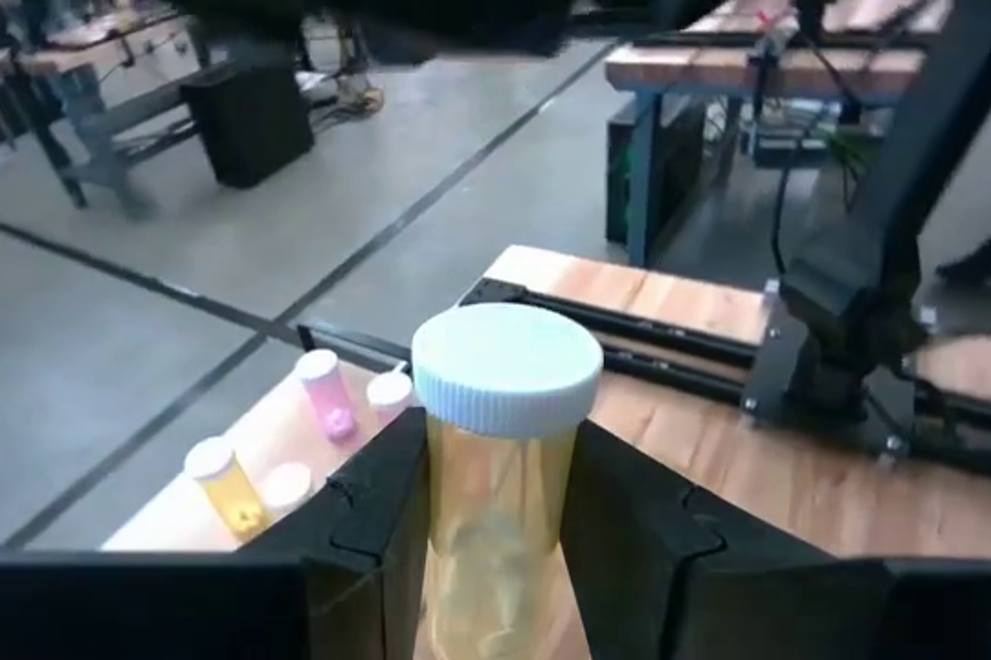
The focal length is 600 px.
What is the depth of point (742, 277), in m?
2.001
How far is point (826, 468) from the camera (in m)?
0.489
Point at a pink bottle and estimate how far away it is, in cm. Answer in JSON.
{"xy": [318, 367], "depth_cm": 37.1}
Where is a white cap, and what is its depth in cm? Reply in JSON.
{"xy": [505, 358], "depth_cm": 8.8}
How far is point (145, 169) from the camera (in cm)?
377.8
